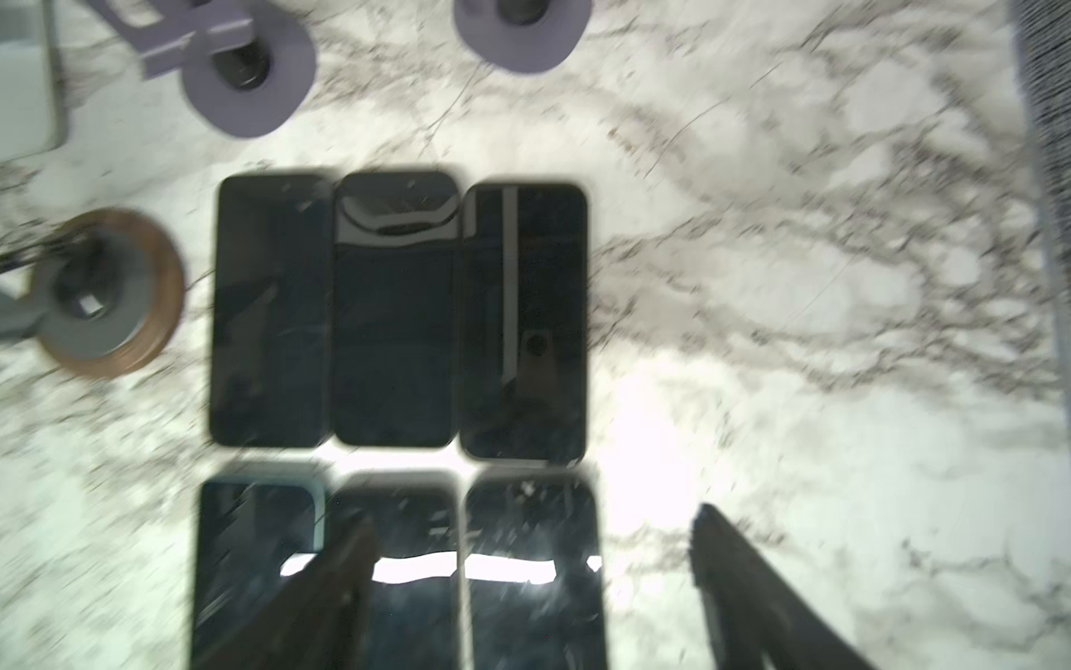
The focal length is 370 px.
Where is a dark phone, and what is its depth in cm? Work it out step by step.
Pixel: (537, 596)
Edge pixels: (466, 580), (601, 573)
Size in pixels = √((601 − 466)² + (580 − 573)²) = 135 px
True size ≈ 7.3 cm
Depth = focal length × true size ÷ size in pixels = 370 × 7.3 ÷ 135 = 20.0 cm
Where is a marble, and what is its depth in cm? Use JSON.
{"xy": [823, 384], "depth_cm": 20.6}
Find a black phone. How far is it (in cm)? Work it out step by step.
Pixel: (396, 210)
Edge pixels: (333, 307), (456, 310)
Size in pixels = √((456 − 333)² + (310 − 307)²) = 123 px
True size ≈ 6.9 cm
Depth = focal length × true size ÷ size in pixels = 370 × 6.9 ÷ 123 = 20.8 cm
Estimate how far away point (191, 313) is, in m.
0.221
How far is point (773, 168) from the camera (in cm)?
21.6
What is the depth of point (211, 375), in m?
0.212
